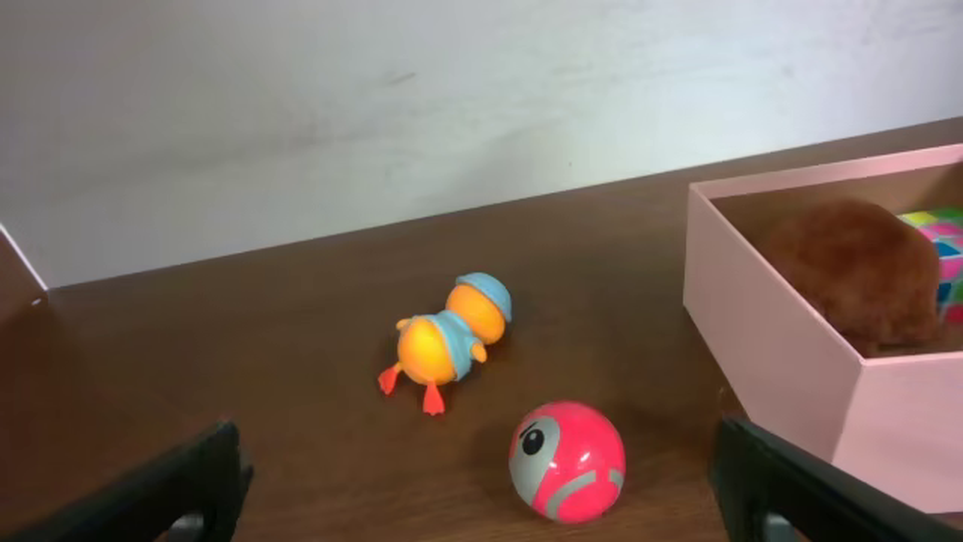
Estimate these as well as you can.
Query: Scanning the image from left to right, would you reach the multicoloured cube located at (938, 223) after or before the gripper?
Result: after
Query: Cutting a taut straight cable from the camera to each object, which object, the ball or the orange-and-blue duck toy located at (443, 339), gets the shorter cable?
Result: the ball
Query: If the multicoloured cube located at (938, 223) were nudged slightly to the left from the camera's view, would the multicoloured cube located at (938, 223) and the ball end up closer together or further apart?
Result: closer together
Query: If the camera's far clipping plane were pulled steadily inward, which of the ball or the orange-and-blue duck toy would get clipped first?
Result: the orange-and-blue duck toy
